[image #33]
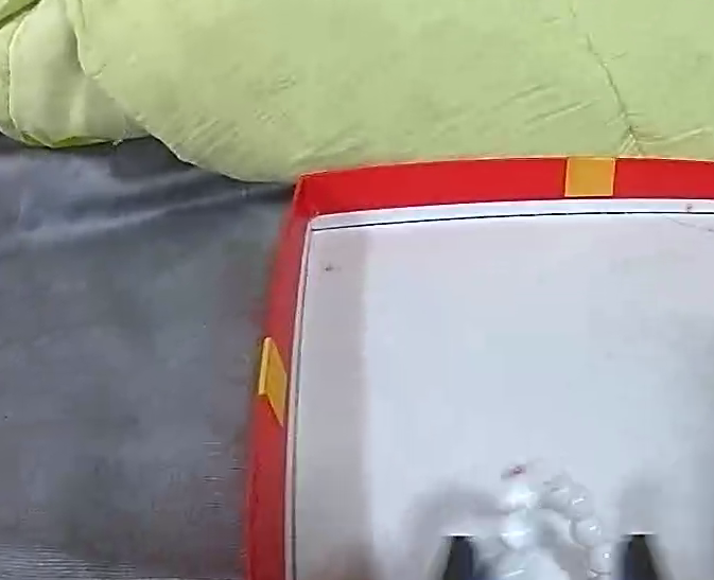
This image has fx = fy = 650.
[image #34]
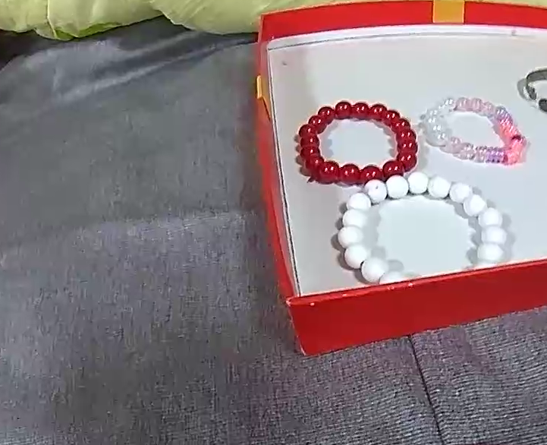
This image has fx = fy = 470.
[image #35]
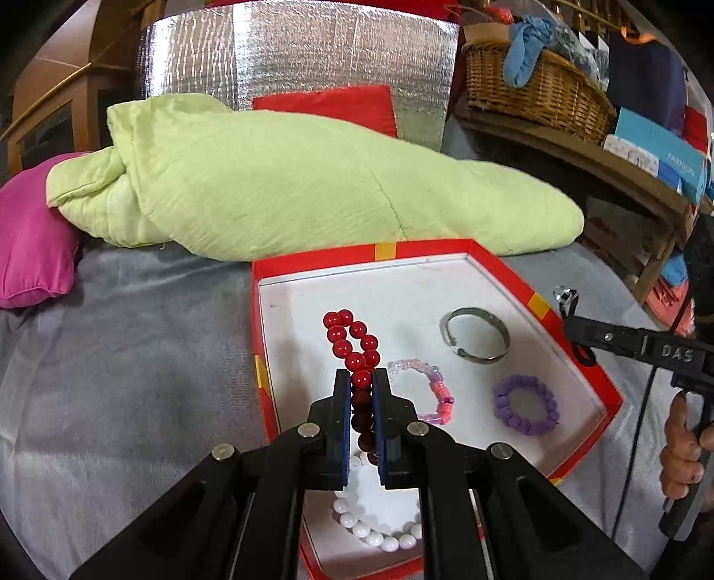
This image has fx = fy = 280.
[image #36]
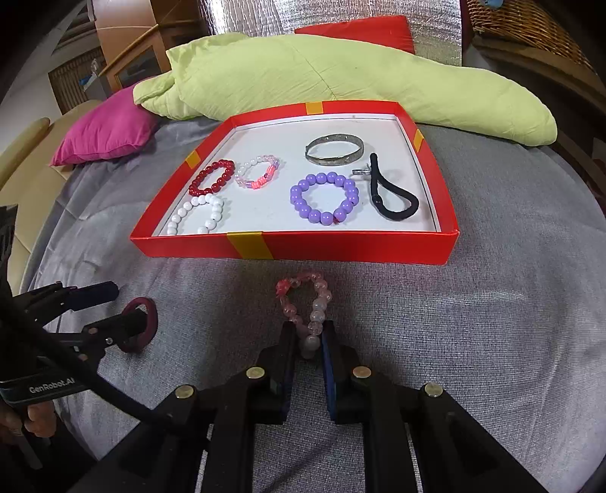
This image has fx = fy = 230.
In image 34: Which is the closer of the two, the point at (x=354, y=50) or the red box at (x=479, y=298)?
The red box at (x=479, y=298) is nearer the lens.
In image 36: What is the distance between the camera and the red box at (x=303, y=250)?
It's about 5.7 inches away.
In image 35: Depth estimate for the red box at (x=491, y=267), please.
About 11.8 inches from the camera.
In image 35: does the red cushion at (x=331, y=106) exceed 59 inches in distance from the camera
No
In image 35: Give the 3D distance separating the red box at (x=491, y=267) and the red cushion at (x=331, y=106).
About 25.7 inches, straight-line.
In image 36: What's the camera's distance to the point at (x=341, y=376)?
It's 3.0 inches away.
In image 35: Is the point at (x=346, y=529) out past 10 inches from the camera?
No
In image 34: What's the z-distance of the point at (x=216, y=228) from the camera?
8.1 inches, roughly.
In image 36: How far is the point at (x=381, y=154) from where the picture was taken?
It's 8.3 inches away.
